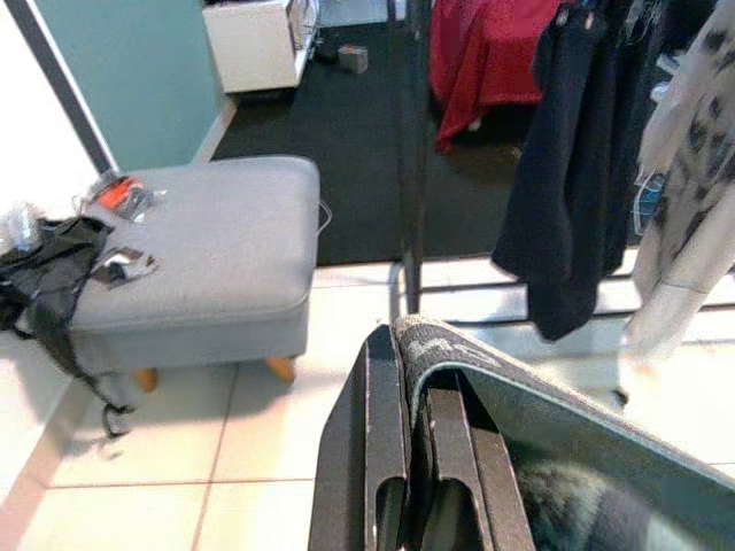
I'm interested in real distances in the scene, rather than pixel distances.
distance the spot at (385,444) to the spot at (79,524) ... 1.096m
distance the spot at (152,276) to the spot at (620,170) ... 0.826m
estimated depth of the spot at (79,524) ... 0.890m
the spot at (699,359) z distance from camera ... 1.080m
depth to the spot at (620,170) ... 0.740m
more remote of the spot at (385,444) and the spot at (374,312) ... the spot at (374,312)
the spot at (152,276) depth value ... 0.856m
